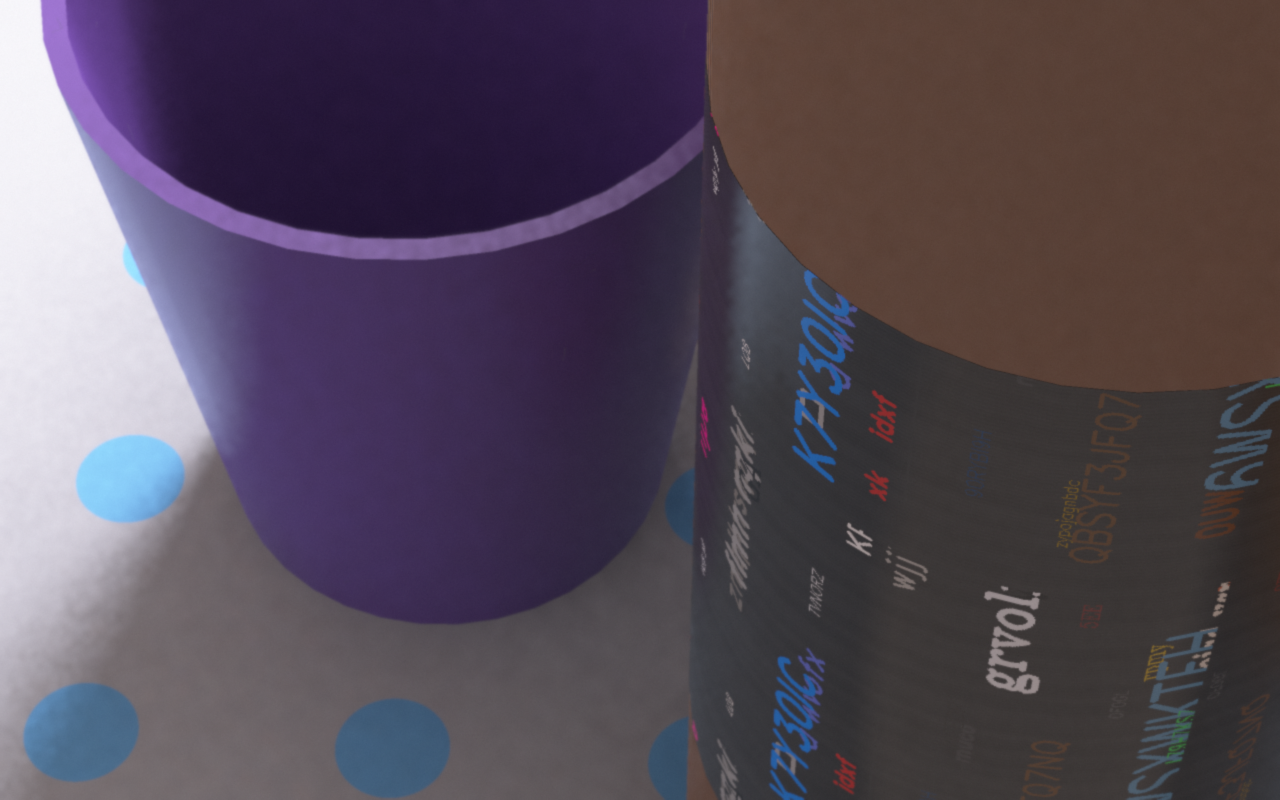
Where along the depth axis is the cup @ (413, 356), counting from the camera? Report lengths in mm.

368

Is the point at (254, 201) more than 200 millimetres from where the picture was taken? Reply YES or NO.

YES

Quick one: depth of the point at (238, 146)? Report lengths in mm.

430

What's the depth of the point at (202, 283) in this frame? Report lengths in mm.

368

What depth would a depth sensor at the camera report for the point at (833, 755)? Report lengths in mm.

334

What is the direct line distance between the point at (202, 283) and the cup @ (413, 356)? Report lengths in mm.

26

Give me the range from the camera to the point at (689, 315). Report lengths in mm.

398

